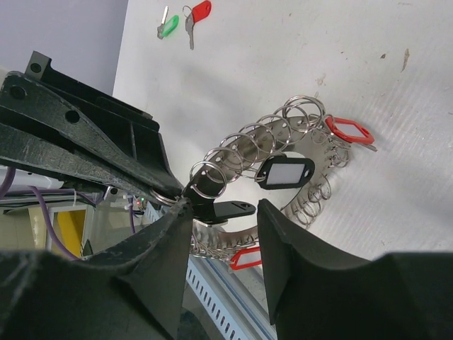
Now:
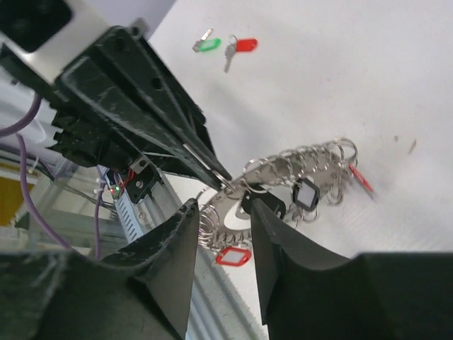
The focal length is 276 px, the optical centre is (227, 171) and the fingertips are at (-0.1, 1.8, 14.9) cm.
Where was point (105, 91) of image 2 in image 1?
[26, 145]
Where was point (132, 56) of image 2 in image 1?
[34, 98]
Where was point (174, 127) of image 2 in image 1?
[103, 156]
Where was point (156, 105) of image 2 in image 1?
[79, 139]
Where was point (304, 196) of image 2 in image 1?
[281, 177]
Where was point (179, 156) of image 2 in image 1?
[118, 185]
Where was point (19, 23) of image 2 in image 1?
out of view
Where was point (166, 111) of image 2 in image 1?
[90, 142]
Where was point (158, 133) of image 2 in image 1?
[90, 168]
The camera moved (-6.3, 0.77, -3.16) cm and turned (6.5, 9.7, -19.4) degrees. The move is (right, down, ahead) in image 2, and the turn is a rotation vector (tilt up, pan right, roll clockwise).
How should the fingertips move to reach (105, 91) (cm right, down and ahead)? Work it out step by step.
Match in image 1: (26, 145)
Lens distortion: small
Without the rotation = (26, 145) rotated by (-6.5, -9.7, 19.4) degrees = (-32, 92)
Shift in x = -32 - 105 = -137 px
Pixels from centre = -32 - 227 = -259 px
Depth = (focal length * move right - pixels from centre * move ahead) / shift = (276 * (-6.3) - (-259) * (-3.16)) / (-137) = (-1738.8 - 818.44) / (-137) = -2557.24 / (-137) = 18.7 cm
Right of the camera = (x - centre x) * depth / focal length = (105 - 227) * 18.7 / 276 = -8.3 cm
Down from the camera = (y - centre y) * depth / focal length = (91 - 171) * 18.7 / 276 = -5.4 cm
Offset = (right, down, depth) - fingertips = (-8.3, -5.4, 18.7) - (-0.1, 1.8, 14.9) = (-8.2, -7.2, 3.8) cm
If I closed now, would that point be between the fingertips? no
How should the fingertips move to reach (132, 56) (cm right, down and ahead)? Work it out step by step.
Match in image 1: (34, 98)
Lens distortion: small
Without the rotation = (34, 98) rotated by (-6.5, -9.7, 19.4) degrees = (1, 49)
Shift in x = 1 - 132 = -131 px
Pixels from centre = 1 - 227 = -226 px
Depth = (focal length * move right - pixels from centre * move ahead) / shift = (276 * (-6.3) - (-226) * (-3.16)) / (-131) = (-1738.8 - 714.16) / (-131) = -2452.96 / (-131) = 18.7 cm
Right of the camera = (x - centre x) * depth / focal length = (132 - 227) * 18.7 / 276 = -6.4 cm
Down from the camera = (y - centre y) * depth / focal length = (56 - 171) * 18.7 / 276 = -7.8 cm
Offset = (right, down, depth) - fingertips = (-6.4, -7.8, 18.7) - (-0.1, 1.8, 14.9) = (-6.3, -9.6, 3.8) cm
If I closed now, would that point be between the fingertips? no
